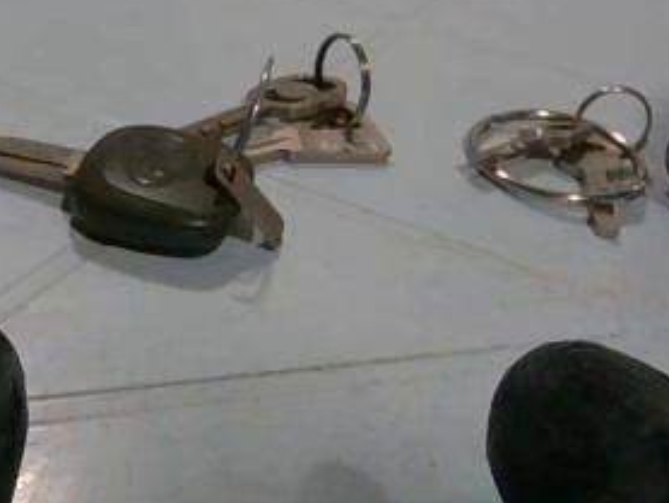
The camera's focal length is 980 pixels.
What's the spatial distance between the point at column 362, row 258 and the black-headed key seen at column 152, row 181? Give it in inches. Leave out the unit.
1.8
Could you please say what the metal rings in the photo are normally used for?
Holding keys together
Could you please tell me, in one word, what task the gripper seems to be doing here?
Grasping
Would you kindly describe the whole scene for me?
Some keys on metal rings are lying on a pale, shiny surface with a few thin lines across it. One group is on the left and another small group is on the right. Two dark, rounded shapes, probably the gripper's fingertips, show at the lower edges.
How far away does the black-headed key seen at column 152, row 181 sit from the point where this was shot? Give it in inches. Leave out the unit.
7.4
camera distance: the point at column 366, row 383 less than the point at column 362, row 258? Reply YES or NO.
YES
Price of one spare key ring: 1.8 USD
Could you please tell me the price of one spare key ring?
One spare key ring costs 1.8 USD.
